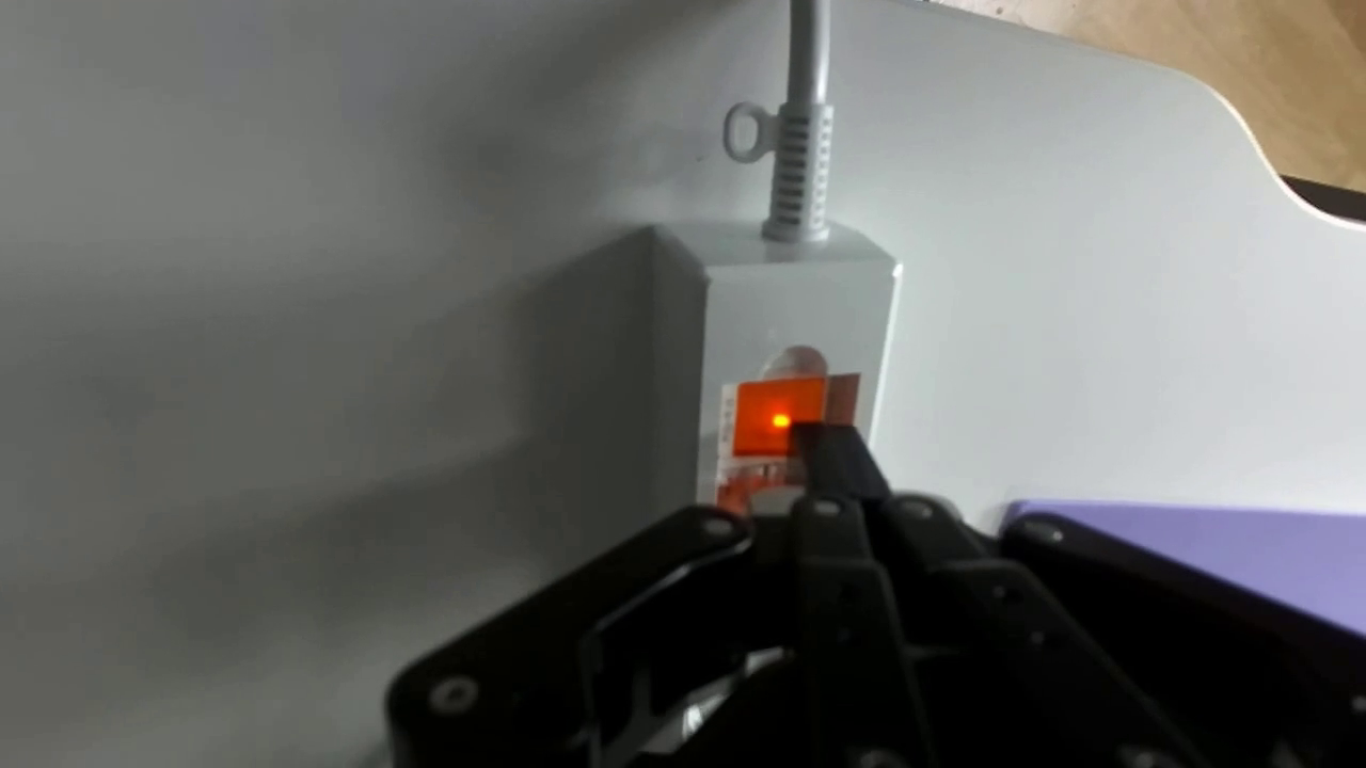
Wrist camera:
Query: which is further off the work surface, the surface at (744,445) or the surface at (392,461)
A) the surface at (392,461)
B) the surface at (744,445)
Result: B) the surface at (744,445)
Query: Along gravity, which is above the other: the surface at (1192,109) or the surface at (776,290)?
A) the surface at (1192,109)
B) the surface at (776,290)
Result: B) the surface at (776,290)
